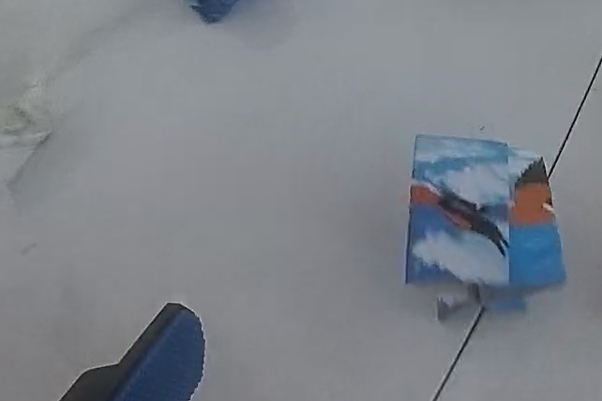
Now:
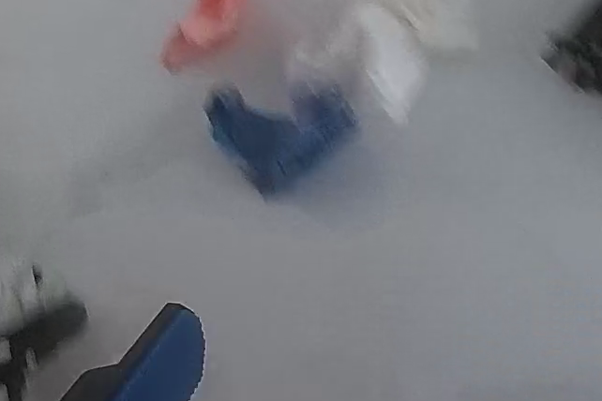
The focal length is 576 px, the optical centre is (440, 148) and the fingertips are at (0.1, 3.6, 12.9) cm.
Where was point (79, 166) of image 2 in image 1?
[76, 31]
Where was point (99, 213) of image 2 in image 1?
[88, 58]
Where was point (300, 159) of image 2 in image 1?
out of view
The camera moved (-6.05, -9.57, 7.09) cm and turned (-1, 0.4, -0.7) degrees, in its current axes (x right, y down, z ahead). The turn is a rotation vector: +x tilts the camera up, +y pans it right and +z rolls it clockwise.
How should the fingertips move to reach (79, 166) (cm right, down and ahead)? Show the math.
Match in image 1: (76, 31)
Lens distortion: too large to triangulate
Depth ≈ 24.8 cm
Right of the camera ≈ -18.1 cm
Down from the camera ≈ 0.9 cm
From the fingertips = (right, down, depth) - fingertips = (-18.1, 0.9, 24.8) - (0.1, 3.6, 12.9) = (-18.2, -2.7, 11.9) cm
If I closed now, would that point be between the fingertips? no
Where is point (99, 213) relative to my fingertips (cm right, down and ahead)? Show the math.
Match in image 1: (88, 58)
Lens distortion: too large to triangulate
Depth ≈ 23.5 cm
Right of the camera ≈ -16.0 cm
Down from the camera ≈ 3.0 cm
From the fingertips = (right, down, depth) - fingertips = (-16.0, 3.0, 23.5) - (0.1, 3.6, 12.9) = (-16.1, -0.6, 10.6) cm
If I closed now, would that point be between the fingertips? no
